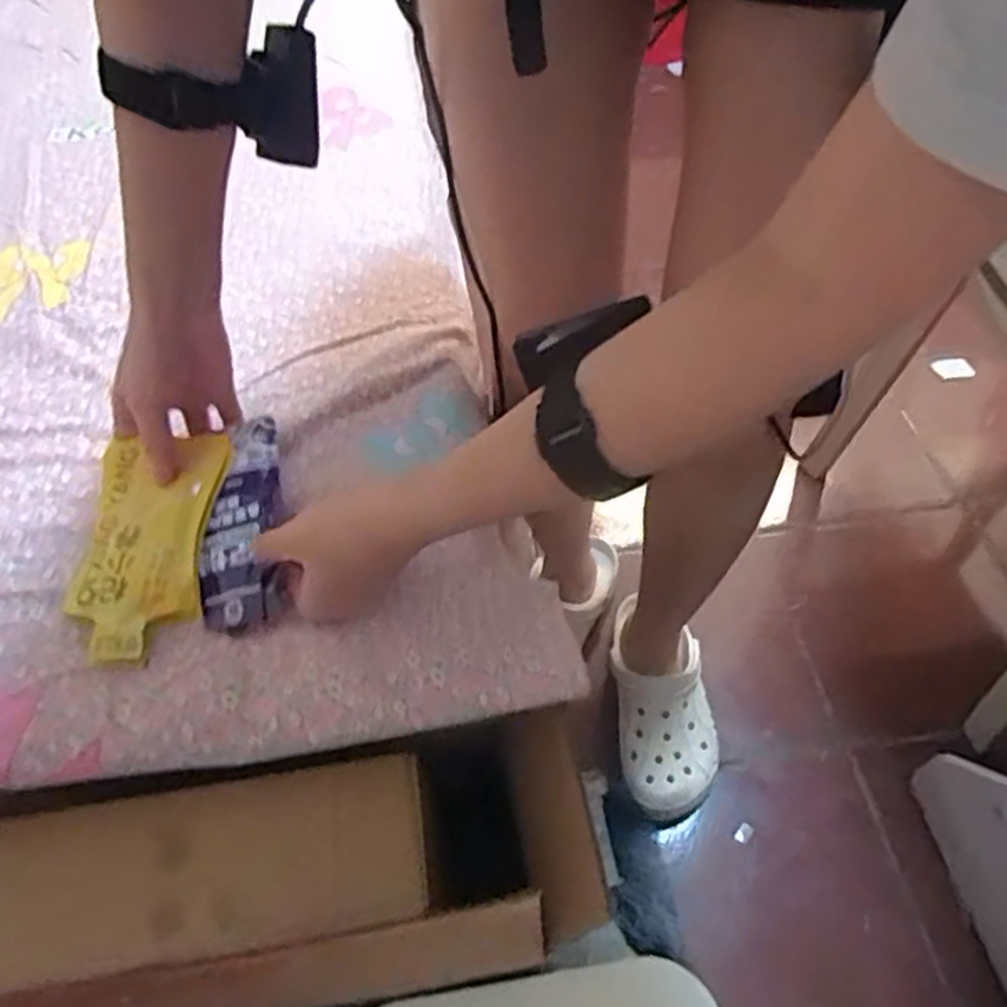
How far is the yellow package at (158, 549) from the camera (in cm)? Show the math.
Endpoints: (181, 439), (136, 664)
True span ≈ 14.6 cm
Apparent span = √((181 − 136)² + (664 − 439)²) = 229 px
Focal length ≈ 780 px
Distance = focal length × true span / apparent span = 780 × 14.6 / 229 = 49.7 cm
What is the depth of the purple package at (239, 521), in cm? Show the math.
Endpoints: (242, 423), (242, 634)
True span ≈ 13.8 cm
Apparent span = 634 − 423 = 211 px
Distance = focal length × true span / apparent span = 780 × 13.8 / 211 = 51.0 cm
